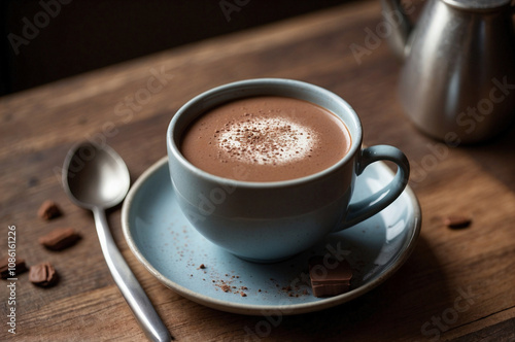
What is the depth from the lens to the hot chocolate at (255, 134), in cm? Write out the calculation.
Opposite edges: (182, 141), (351, 141)
Real size across the view: about 8.8 cm
Size in pixels = 351 - 182 = 169 px
Focal length: about 760 px
Depth = focal length * real size / size in pixels = 760 * 8.8 / 169 = 39.6 cm
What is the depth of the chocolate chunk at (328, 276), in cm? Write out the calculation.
Opposite edges: (309, 276), (352, 276)
Real size across the view: about 2.1 cm
Size in pixels = 352 - 309 = 43 px
Depth = focal length * real size / size in pixels = 760 * 2.1 / 43 = 37.1 cm
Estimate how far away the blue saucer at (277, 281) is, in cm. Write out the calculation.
Opposite edges: (121, 223), (420, 229)
Real size across the view: about 15.8 cm
Size in pixels = sqrt((420 - 121)^2 + (229 - 223)^2) = 299 px
Depth = focal length * real size / size in pixels = 760 * 15.8 / 299 = 40.2 cm
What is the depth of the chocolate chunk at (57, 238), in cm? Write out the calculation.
Opposite edges: (43, 247), (77, 231)
Real size across the view: about 2.1 cm
Size in pixels = sqrt((77 - 43)^2 + (247 - 231)^2) = 38 px
Depth = focal length * real size / size in pixels = 760 * 2.1 / 38 = 42.0 cm
